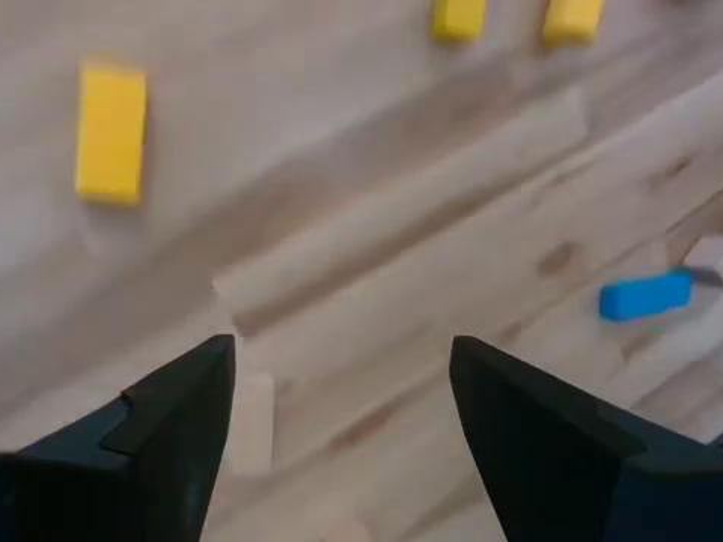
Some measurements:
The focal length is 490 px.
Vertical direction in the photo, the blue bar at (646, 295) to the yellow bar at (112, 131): up.
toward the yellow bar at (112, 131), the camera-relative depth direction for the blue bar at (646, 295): closer
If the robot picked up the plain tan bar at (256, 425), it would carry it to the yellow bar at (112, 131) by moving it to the left in the frame.
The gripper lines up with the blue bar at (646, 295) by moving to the right.
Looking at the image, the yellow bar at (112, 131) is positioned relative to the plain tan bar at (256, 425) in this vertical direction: up.
